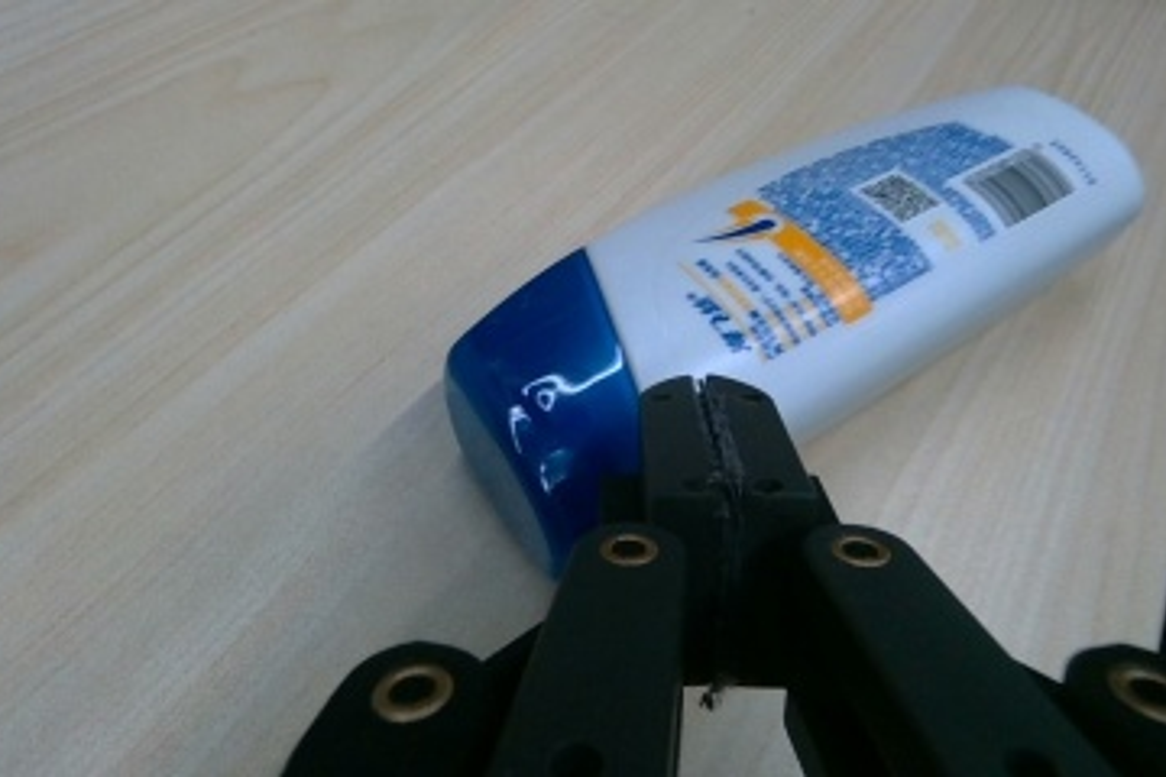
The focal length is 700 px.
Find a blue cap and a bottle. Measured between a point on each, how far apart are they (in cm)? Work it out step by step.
Blue cap: pixel (539, 380), depth ≈ 11.3 cm
Bottle: pixel (808, 276), depth ≈ 12.9 cm
Offset across the image ≈ 5.1 cm
Depth offset = 12.9 − 11.3 = 1.6 cm
Total distance = √(offset across the image² + depth offset²) = √(5.1² + 1.6²) = 5.3 cm
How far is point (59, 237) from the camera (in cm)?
15.2
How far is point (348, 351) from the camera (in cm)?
14.9
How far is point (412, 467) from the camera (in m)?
0.139
